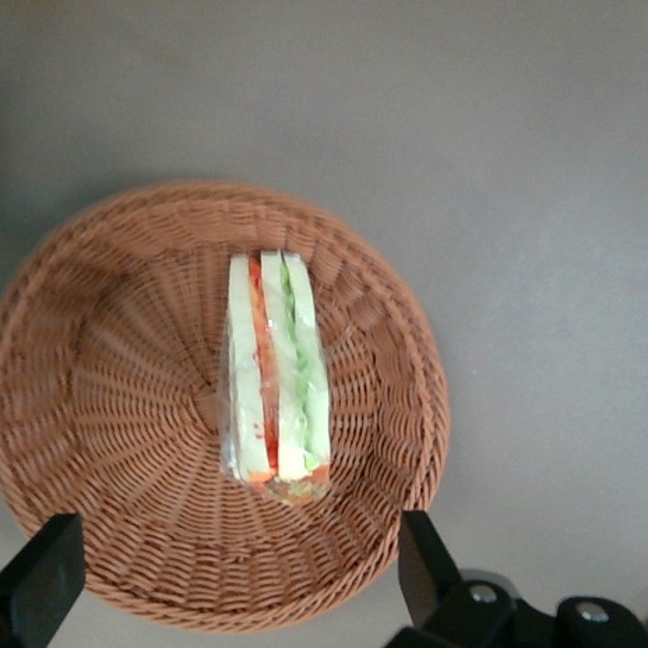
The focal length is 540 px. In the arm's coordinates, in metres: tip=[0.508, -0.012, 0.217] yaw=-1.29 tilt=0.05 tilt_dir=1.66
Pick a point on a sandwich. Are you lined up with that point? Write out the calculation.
Sandwich: pixel (275, 379)
Spot straight below the gripper: (295, 415)
Gap right in the picture ≈ -0.010 m
Gap up in the picture ≈ 0.015 m
Picture right, in the arm's axes = (cos(yaw), sin(yaw)) = (cos(-1.29), sin(-1.29)) = (0.277, -0.961)
Picture up, in the arm's axes = (-sin(yaw), cos(yaw)) = (0.961, 0.277)
Move = gap right × picture right + gap up × picture up = -0.010 × (0.277, -0.961) + 0.015 × (0.961, 0.277) = (0.012, 0.014) m
New position = tip + move = (0.508, -0.012) + (0.012, 0.014) = (0.520, 0.002) m
Distance to move = √(0.012² + 0.014²) = 0.018 m
Lined up (within 0.02 m)? 0.018 < 0.02, so yes
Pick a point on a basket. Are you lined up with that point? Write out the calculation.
Basket: pixel (111, 405)
Spot straight below the gripper: (295, 415)
Gap right in the picture ≈ -0.137 m
Gap up in the picture ≈ -0.024 m
Picture right, in the arm's axes = (cos(yaw), sin(yaw)) = (cos(-1.29), sin(-1.29)) = (0.277, -0.961)
Picture up, in the arm's axes = (-sin(yaw), cos(yaw)) = (0.961, 0.277)
Move = gap right × picture right + gap up × picture up = -0.137 × (0.277, -0.961) + (-0.024) × (0.961, 0.277) = (-0.061, 0.125) m
New position = tip + move = (0.508, -0.012) + (-0.061, 0.125) = (0.447, 0.113) m
Distance to move = √((-0.061)² + 0.125²) = 0.139 m
Lined up (within 0.02 m)? 0.139 ≥ 0.02, so no
